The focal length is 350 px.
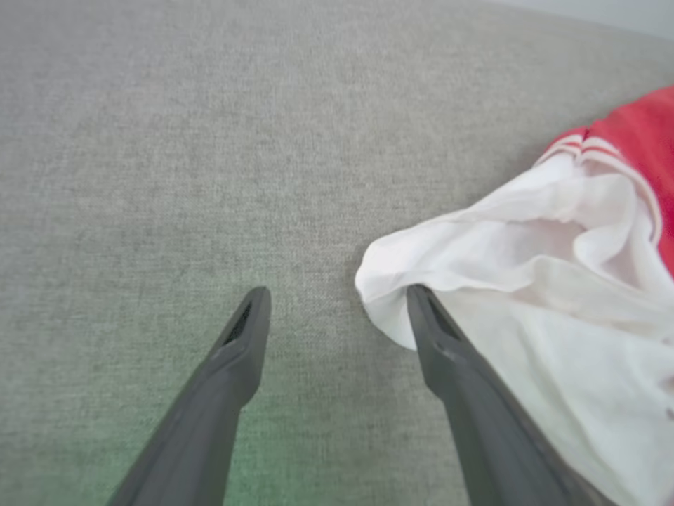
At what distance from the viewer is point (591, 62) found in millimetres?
224

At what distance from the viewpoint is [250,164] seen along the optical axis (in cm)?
15.1

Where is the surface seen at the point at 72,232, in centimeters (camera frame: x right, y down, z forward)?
(-10.1, -0.8, 13.1)

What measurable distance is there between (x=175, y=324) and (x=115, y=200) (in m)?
0.06

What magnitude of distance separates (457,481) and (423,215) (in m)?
0.10

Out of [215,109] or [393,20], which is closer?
[215,109]

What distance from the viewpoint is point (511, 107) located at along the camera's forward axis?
18.7cm

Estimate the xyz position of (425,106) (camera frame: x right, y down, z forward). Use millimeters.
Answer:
(47, -77, 179)

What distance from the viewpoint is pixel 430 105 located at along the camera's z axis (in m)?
0.18

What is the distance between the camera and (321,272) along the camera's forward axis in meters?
0.13

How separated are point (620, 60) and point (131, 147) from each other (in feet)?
1.04

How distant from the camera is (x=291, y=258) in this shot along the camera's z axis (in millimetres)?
134

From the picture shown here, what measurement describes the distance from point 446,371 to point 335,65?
173 mm

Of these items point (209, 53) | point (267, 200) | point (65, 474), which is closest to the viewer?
point (65, 474)

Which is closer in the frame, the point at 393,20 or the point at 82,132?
the point at 82,132

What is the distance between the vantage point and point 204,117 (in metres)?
0.16

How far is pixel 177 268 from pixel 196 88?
97 millimetres

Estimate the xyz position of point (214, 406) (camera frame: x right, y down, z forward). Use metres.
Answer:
(-0.024, 0.030, 0.069)

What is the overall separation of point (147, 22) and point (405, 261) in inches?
8.05

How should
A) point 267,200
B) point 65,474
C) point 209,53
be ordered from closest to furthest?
point 65,474, point 267,200, point 209,53

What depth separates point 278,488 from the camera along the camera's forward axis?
0.10 metres

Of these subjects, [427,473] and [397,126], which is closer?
[427,473]

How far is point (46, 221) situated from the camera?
132mm
